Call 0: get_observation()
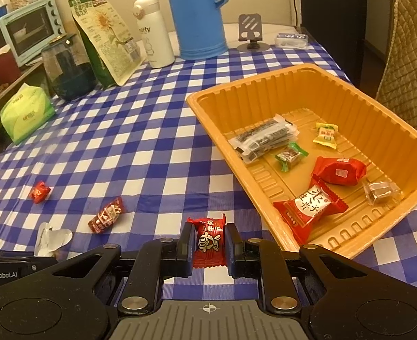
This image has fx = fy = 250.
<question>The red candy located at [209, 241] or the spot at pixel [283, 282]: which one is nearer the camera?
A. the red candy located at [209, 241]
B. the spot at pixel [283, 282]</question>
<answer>B.</answer>
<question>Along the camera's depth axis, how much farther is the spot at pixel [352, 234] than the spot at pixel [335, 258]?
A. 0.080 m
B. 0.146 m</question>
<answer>B.</answer>
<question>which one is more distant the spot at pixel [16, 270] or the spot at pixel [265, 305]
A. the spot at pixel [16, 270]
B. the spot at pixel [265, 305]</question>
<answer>A.</answer>
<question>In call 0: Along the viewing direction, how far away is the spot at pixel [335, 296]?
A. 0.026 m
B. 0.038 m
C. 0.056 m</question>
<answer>C.</answer>
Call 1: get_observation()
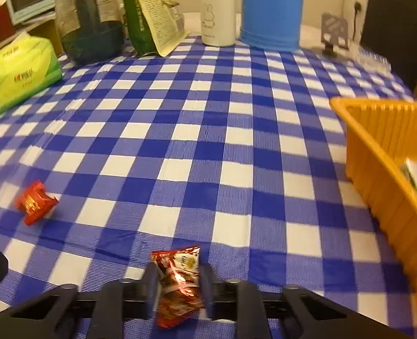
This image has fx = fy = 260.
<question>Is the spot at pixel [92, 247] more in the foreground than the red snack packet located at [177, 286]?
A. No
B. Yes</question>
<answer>A.</answer>
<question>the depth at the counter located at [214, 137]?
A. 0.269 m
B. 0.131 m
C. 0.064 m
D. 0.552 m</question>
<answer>A.</answer>
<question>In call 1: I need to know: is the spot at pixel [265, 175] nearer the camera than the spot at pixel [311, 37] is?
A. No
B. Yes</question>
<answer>B.</answer>
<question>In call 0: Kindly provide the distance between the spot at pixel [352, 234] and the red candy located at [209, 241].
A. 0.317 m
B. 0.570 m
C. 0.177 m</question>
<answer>C.</answer>
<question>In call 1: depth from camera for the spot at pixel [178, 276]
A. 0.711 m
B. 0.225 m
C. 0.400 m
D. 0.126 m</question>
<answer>D.</answer>
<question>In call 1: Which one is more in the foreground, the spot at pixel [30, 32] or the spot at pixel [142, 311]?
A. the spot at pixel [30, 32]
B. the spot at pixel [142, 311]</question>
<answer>B.</answer>
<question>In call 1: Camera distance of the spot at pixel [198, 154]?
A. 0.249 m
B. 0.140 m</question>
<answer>A.</answer>
